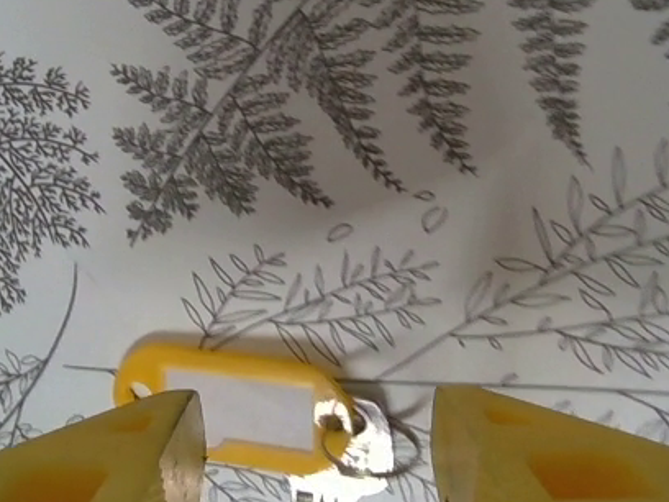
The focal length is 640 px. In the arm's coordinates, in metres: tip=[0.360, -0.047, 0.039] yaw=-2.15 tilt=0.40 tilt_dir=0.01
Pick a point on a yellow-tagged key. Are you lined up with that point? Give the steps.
Yellow-tagged key: pixel (256, 412)
Spot straight below the gripper: (348, 348)
Gap right in the picture ≈ -0.018 m
Gap up in the picture ≈ -0.014 m
Picture right, in the arm's axes = (cos(yaw), sin(yaw)) = (cos(-2.15), sin(-2.15)) = (-0.547, -0.837)
Picture up, in the arm's axes = (-sin(yaw), cos(yaw)) = (0.837, -0.547)
Move = gap right × picture right + gap up × picture up = -0.018 × (-0.547, -0.837) + (-0.014) × (0.837, -0.547) = (-0.002, 0.023) m
Goal = tip + move = (0.360, -0.047) + (-0.002, 0.023) = (0.358, -0.024) m
Length of the move = √((-0.002)² + 0.023²) = 0.023 m
Lined up (within 0.02 m)? 0.023 ≥ 0.02, so no
